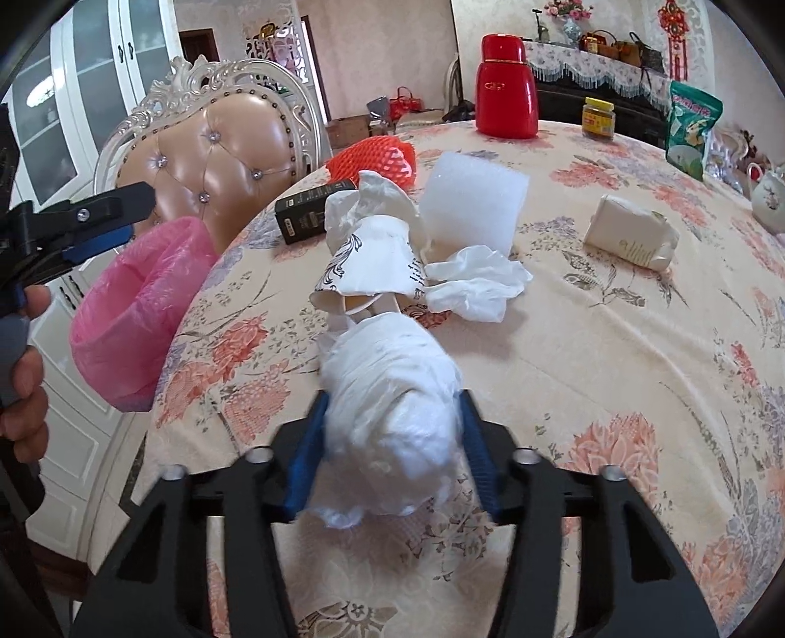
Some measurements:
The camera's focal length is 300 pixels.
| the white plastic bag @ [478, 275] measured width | 5.8 cm |
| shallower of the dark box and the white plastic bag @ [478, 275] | The white plastic bag |
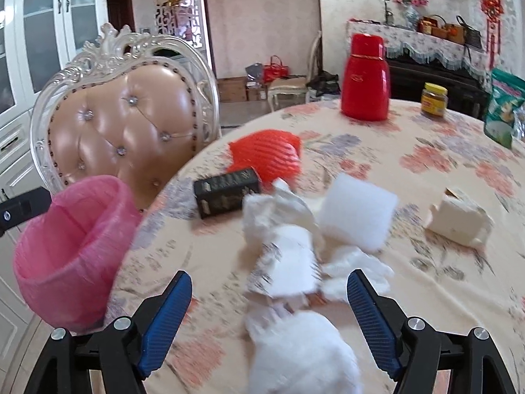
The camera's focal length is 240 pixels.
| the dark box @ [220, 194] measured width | 4.8 cm |
